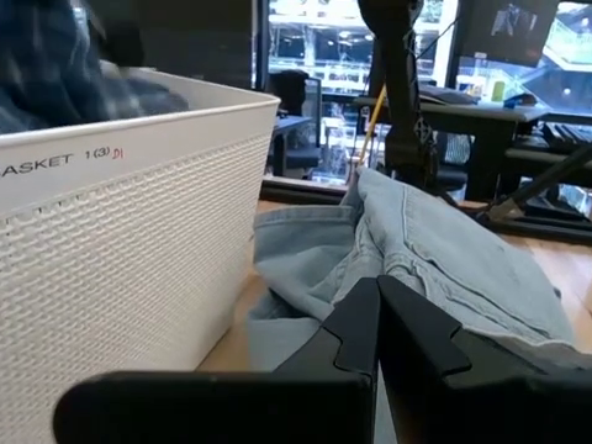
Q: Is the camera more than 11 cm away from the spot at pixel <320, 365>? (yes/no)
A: No.
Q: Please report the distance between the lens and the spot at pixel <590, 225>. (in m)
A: Approximately 0.653 m.
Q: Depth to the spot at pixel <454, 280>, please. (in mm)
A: It's 270 mm away.
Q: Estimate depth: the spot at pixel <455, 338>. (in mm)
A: Somewhere near 66 mm.
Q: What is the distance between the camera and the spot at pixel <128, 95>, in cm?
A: Looks like 25.3 cm.
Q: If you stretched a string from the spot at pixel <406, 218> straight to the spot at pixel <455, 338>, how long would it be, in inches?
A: Just about 10.1 in.
